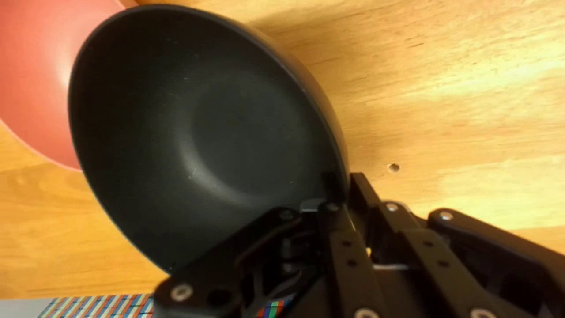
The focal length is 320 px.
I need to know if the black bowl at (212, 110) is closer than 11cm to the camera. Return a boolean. False
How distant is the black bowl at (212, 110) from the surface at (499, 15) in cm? 22.1
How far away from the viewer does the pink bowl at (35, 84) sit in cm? 28.8
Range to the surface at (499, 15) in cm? 24.0
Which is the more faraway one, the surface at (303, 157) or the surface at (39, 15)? surface at (39, 15)
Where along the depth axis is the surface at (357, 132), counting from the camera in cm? 30.0
